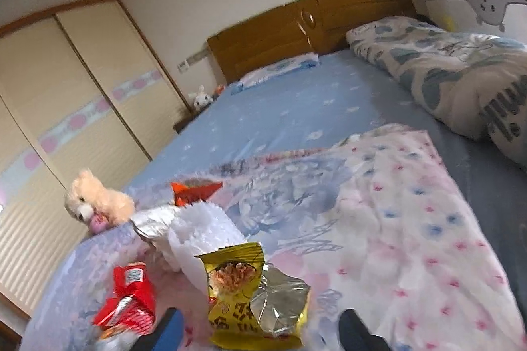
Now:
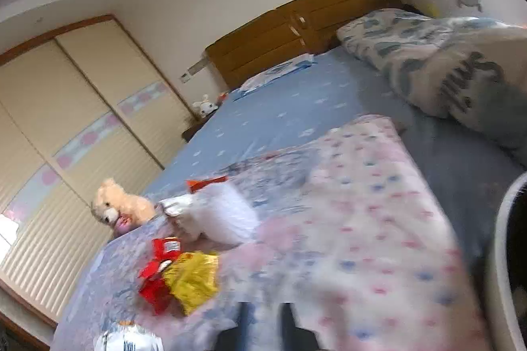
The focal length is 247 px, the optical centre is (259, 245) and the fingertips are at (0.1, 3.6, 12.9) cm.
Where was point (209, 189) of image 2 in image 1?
[190, 213]
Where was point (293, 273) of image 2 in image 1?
out of view
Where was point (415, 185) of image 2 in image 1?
[477, 232]
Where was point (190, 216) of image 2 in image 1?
[167, 241]
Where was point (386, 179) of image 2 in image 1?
[444, 219]
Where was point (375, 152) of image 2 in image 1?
[422, 176]
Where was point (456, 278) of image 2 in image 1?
out of view
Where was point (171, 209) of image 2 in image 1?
[144, 229]
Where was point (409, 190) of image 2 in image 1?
[475, 240]
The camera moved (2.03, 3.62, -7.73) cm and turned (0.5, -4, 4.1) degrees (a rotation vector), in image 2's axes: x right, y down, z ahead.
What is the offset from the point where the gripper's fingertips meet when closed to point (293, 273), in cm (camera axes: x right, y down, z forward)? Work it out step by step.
Same point in image 1: out of view, so can't triangulate
Depth by eye ≈ 20.1 cm
Right of the camera = (x − centre x) × depth ÷ focal length = (293 − 259) × 20.1 ÷ 247 = 2.8 cm
Down from the camera = (y − centre y) × depth ÷ focal length = (273 − 245) × 20.1 ÷ 247 = 2.3 cm
From the fingertips = (right, down, depth) − fingertips = (2.8, 2.3, 20.1) − (0.1, 3.6, 12.9) = (2.7, -1.3, 7.2) cm
Would closing now pinch that exact spot? no
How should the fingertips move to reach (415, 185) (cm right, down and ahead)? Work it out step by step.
Same point in image 1: (477, 232)
Lens distortion: too large to triangulate
Depth by eye ≈ 19.1 cm
Right of the camera ≈ 14.5 cm
Down from the camera ≈ -5.6 cm
From the fingertips = (right, down, depth) − fingertips = (14.5, -5.6, 19.1) − (0.1, 3.6, 12.9) = (14.4, -9.2, 6.2) cm
Would closing now pinch that exact spot? no
